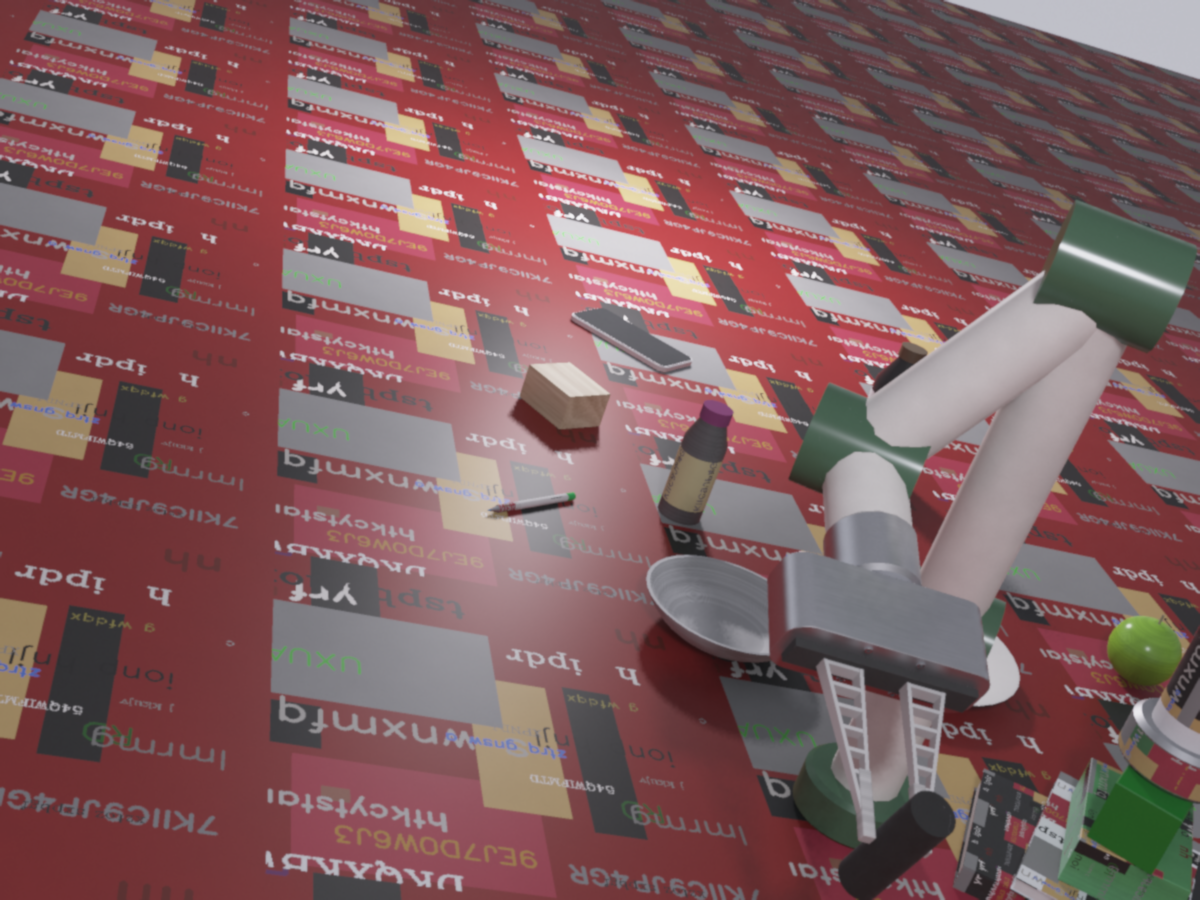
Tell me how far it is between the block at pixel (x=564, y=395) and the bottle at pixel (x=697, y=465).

About 0.19 metres

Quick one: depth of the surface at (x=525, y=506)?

About 1.51 metres

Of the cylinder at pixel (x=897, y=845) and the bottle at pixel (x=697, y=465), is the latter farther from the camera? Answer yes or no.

Yes

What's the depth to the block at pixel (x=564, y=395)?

About 1.68 metres

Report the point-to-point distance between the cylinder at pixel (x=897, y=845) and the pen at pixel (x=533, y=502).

About 0.71 metres

